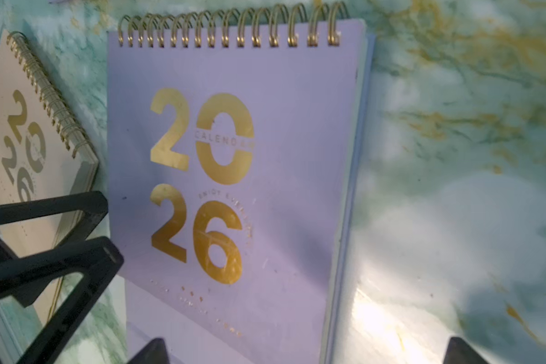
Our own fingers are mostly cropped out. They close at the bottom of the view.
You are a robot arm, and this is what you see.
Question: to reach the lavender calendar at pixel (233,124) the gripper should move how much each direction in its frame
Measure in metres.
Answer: Head 0.029 m left, 0.048 m up and 0.069 m forward.

